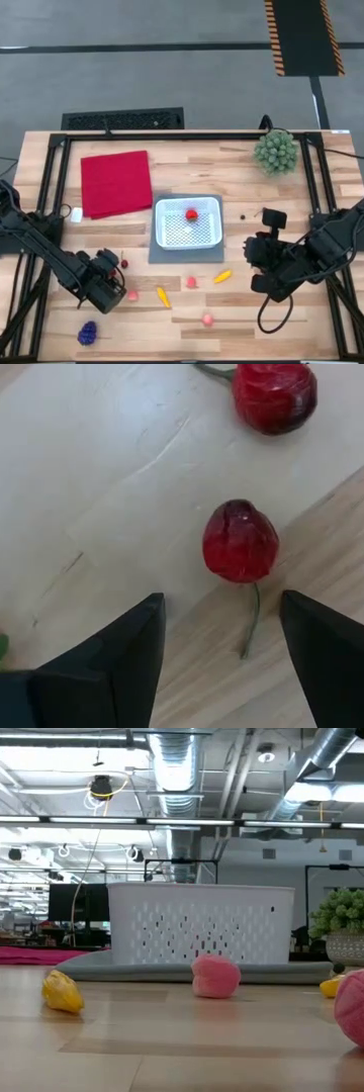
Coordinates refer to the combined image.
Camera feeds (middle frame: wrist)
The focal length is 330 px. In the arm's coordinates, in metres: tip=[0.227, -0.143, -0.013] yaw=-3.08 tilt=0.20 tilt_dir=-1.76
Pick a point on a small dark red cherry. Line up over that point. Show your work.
Small dark red cherry: at (242, 541)
Going straight down, the gripper lands at: (221, 604)
Gap right in the image ≈ 0.003 m
Gap up in the image ≈ 0.024 m
Image right, in the arm's axes = (cos(yaw), sin(yaw)) = (cos(-3.08), sin(-3.08)) = (-0.998, -0.062)
Image up, in the arm's axes = (-sin(yaw), cos(yaw)) = (0.062, -0.998)
Move = gap right × image right + gap up × image up = 0.003 × (-0.998, -0.062) + 0.024 × (0.062, -0.998) = (-0.002, -0.024) m
Target = tip + move = (0.227, -0.143) + (-0.002, -0.024) = (0.225, -0.167) m
Length of the move = √((-0.002)² + (-0.024)²) = 0.024 m
Lined up before the move (within 0.02 m)? 0.024 ≥ 0.02, so no
